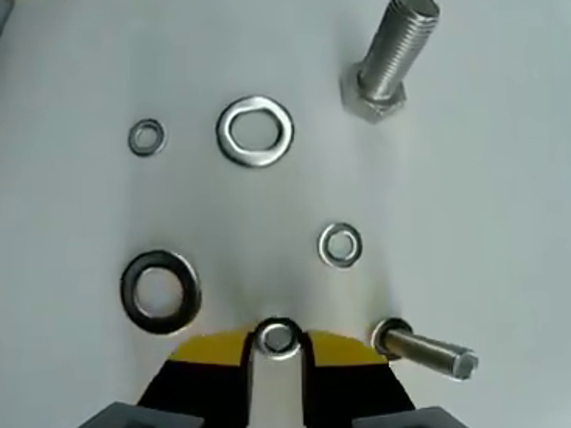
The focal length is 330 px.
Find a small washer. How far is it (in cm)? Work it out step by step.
Location: (336, 231)
Edges: (339, 223), (339, 268)
Apparent size = 268 - 223 = 45 px
Physical size ≈ 1.9 cm
Depth = focal length × physical size / apparent size = 330 × 1.9 / 45 = 13.9 cm
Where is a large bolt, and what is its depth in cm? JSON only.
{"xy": [371, 86], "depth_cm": 13.6}
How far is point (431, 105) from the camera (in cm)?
15.5
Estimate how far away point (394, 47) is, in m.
0.109
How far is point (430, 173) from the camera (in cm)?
14.4
